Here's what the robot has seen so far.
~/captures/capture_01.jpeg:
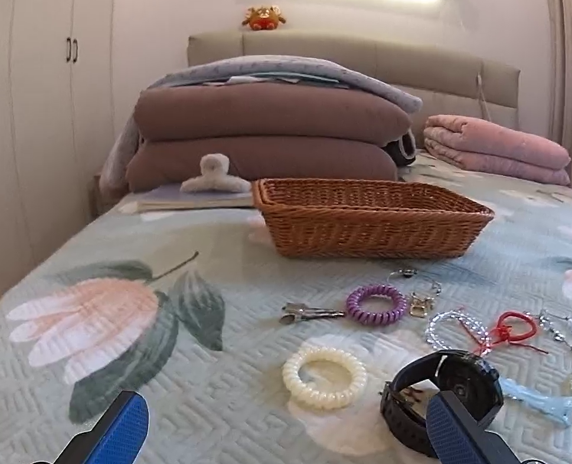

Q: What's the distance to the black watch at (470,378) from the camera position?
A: 181 mm
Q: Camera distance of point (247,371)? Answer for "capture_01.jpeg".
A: 230 mm
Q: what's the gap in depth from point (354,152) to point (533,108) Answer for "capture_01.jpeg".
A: 1155 mm
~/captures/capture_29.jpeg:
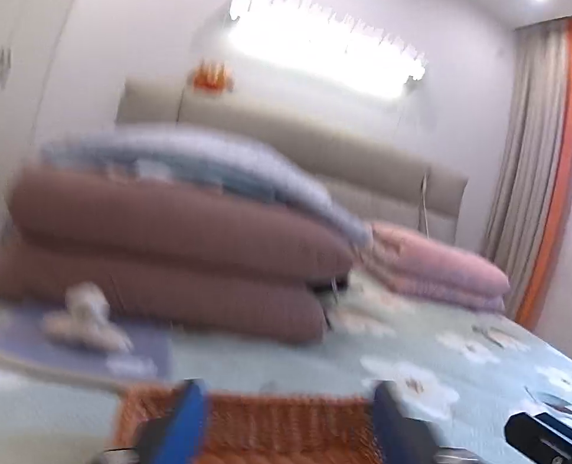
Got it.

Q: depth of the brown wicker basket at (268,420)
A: 327 mm
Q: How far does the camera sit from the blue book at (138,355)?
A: 436 mm
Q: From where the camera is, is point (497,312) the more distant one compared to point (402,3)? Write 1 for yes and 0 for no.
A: 0
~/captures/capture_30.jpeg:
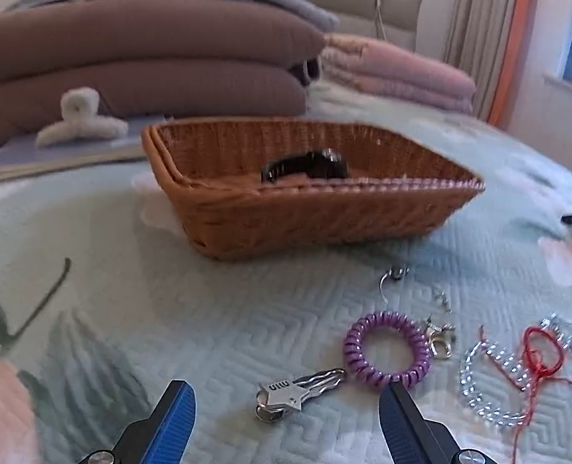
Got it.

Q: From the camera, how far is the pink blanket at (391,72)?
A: 1275 mm
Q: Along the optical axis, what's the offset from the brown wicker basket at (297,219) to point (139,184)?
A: 111 mm
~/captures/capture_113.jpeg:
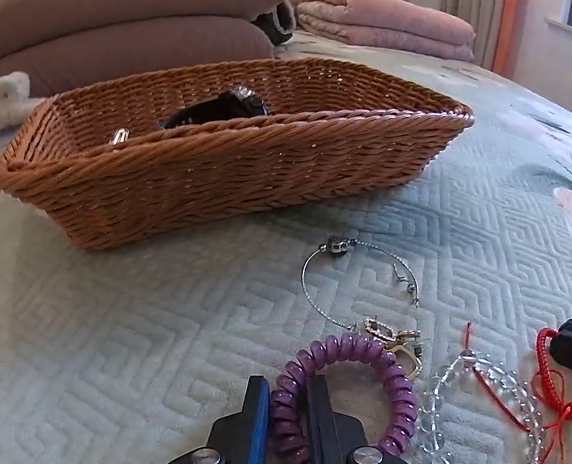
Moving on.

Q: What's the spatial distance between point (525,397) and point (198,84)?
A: 317 mm
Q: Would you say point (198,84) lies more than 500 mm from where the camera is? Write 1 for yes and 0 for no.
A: 0
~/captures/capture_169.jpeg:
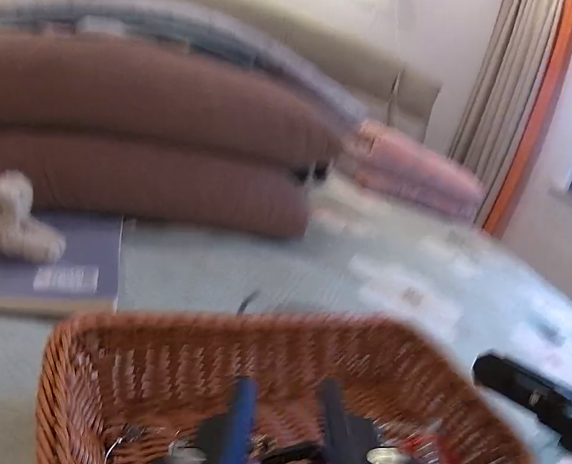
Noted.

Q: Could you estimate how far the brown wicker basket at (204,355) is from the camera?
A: 218 mm
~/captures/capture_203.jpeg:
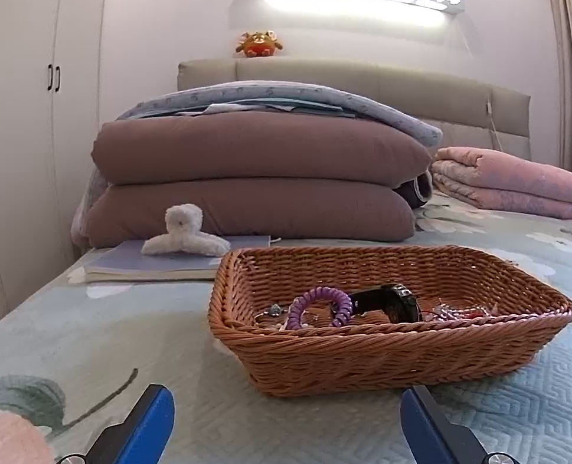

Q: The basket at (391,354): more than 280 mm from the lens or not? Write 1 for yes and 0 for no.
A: 0
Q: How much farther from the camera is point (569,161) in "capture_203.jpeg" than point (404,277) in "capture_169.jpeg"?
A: 1231 mm
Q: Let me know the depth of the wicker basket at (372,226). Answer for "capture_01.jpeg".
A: 383 mm
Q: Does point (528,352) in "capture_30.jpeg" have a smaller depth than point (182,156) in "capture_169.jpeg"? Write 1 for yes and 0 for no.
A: 1
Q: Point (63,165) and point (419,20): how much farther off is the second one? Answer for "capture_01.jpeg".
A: 389 mm
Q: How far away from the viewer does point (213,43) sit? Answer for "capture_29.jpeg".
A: 1708 mm
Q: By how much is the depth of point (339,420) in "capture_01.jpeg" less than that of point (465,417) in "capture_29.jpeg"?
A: 296 mm
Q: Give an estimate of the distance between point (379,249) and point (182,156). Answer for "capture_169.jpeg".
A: 409 mm
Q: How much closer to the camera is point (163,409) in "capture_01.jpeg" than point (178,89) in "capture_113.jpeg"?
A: 93 mm
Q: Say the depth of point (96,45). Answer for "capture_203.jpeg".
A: 1659 mm
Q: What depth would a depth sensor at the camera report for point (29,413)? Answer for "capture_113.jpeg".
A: 102 mm
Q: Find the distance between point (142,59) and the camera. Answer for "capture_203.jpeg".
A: 1748 mm
